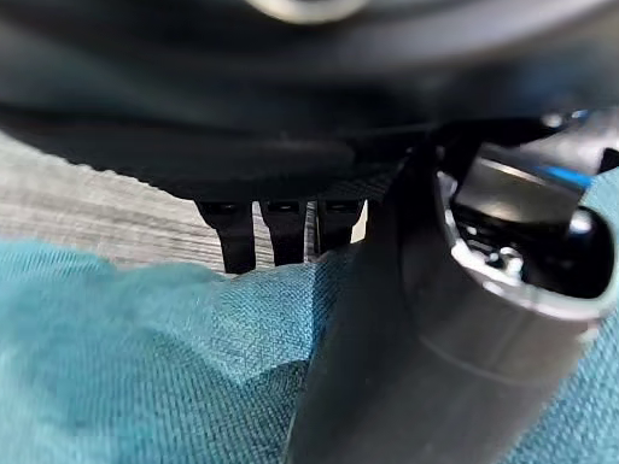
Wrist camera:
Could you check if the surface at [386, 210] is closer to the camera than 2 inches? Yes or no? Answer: No.
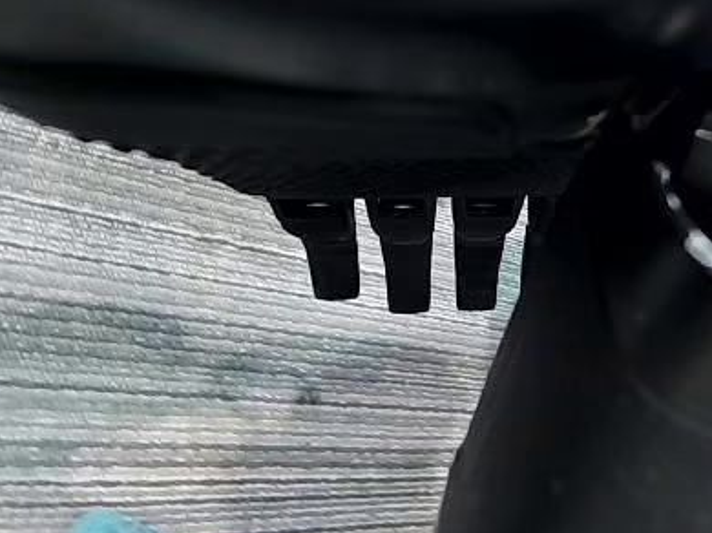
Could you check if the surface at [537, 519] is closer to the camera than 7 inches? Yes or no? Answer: Yes.
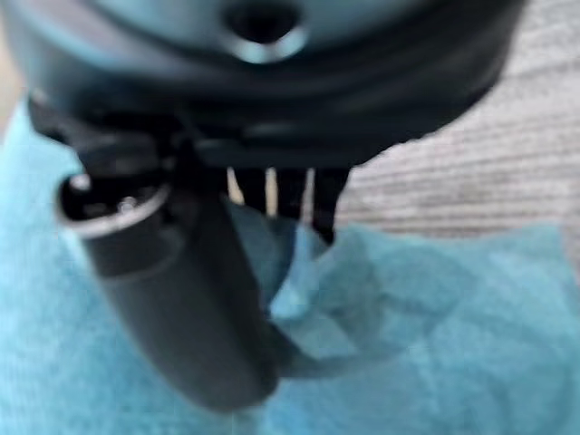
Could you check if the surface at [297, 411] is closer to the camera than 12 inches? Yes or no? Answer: Yes.
